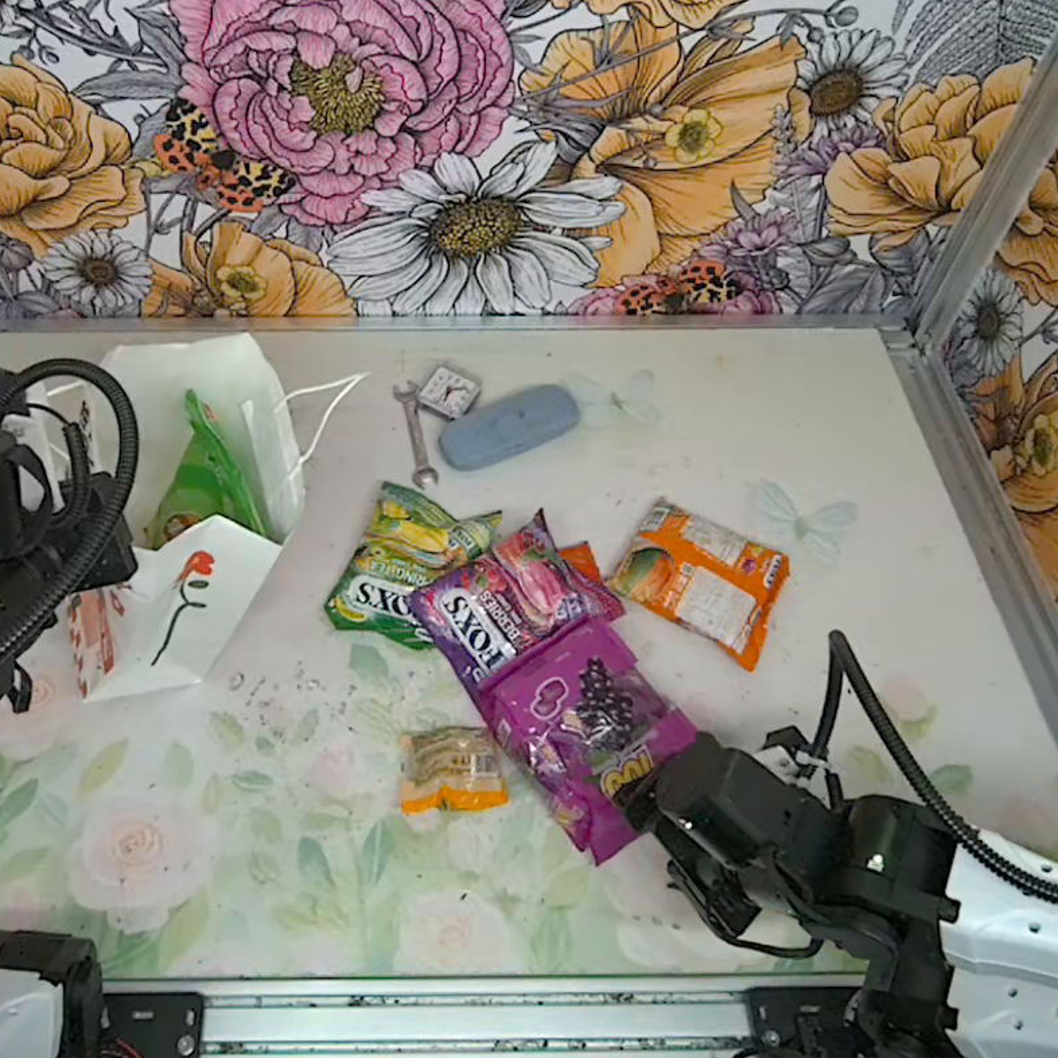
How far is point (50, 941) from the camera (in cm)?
68.6
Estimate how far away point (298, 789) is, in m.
0.879
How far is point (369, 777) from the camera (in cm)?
88.6
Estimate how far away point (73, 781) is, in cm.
87.8
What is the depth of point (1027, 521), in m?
1.105
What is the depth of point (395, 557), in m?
0.988
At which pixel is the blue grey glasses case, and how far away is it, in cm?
(509, 427), 110.3 cm
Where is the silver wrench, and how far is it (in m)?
(408, 396), 1.156 m
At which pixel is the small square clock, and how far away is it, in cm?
(450, 393), 114.0 cm
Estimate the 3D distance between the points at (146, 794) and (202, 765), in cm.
5.2
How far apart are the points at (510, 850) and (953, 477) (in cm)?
66.0
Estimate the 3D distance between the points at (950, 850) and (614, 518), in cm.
51.3
